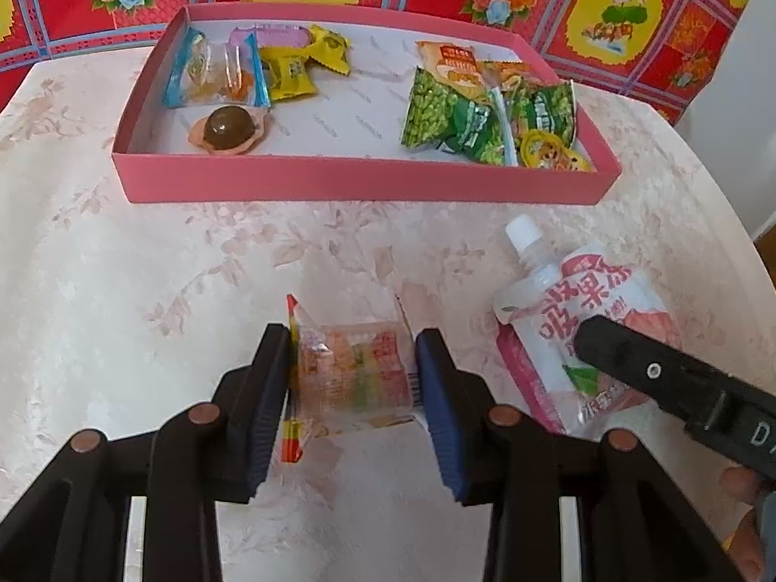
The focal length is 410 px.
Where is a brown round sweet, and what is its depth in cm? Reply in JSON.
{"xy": [228, 125], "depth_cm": 20.0}
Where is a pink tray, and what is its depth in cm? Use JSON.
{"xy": [147, 176], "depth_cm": 16.6}
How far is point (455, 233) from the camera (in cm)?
19.9
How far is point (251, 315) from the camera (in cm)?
15.7
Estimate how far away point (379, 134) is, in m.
0.233
